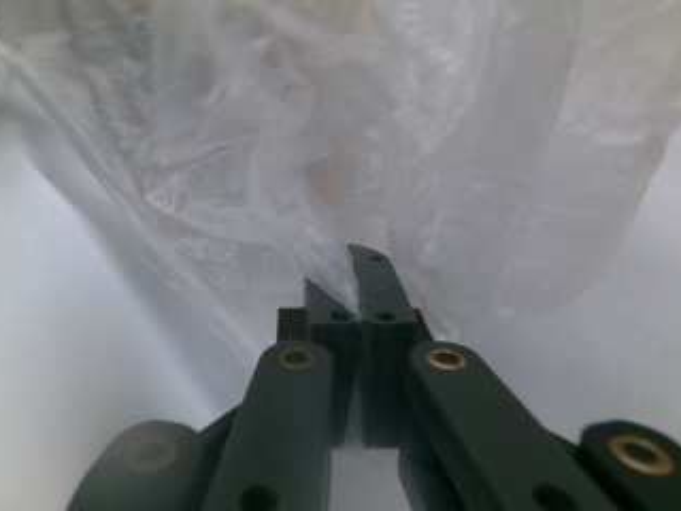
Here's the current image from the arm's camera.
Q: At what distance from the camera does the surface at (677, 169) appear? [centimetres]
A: ~19.5 centimetres
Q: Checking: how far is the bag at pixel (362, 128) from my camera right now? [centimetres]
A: ~15.4 centimetres
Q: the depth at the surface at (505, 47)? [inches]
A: ~6.1 inches
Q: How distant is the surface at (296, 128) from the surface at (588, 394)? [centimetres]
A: ~12.3 centimetres
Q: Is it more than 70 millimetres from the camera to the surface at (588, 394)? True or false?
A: True
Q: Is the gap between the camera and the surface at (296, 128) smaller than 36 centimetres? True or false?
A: True
